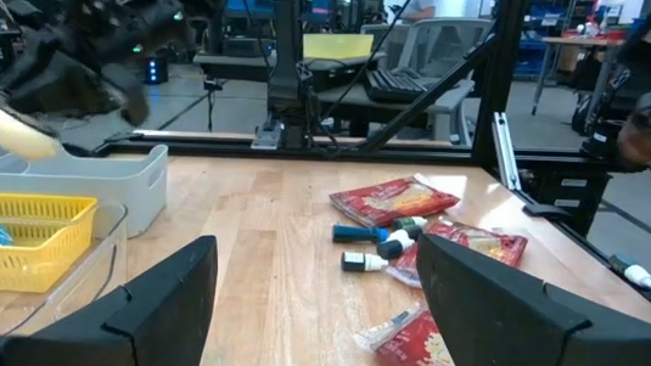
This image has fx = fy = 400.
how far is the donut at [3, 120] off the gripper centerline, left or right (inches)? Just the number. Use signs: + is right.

-9.4

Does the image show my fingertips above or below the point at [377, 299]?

above

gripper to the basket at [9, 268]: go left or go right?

left

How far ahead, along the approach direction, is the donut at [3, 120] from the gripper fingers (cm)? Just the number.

22.2

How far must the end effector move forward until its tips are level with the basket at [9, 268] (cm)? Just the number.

21.5

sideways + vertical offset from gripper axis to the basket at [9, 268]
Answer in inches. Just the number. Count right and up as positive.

[-10.3, -5.7]

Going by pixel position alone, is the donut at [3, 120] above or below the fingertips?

above

